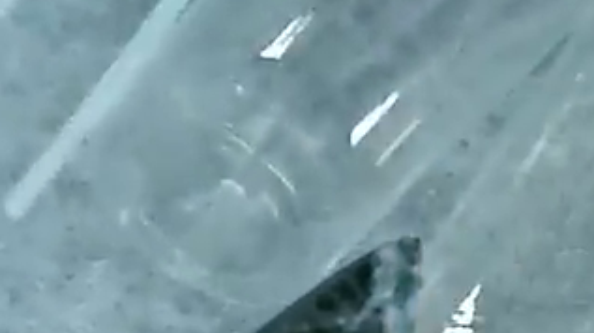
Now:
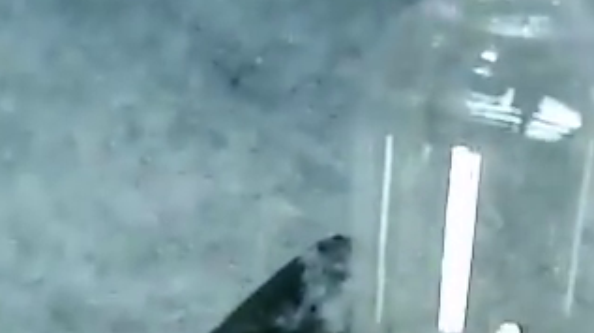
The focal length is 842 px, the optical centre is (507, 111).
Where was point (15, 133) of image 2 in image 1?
out of view
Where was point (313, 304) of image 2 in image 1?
on the gripper
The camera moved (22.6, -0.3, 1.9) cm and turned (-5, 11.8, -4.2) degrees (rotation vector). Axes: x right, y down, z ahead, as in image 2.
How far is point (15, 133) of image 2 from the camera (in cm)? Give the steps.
In image 1: out of view, so can't triangulate
Depth by eye ≈ 13.2 cm
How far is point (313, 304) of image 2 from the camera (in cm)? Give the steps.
In image 1: it moves with the camera, so can't triangulate
Depth by eye ≈ 10.7 cm
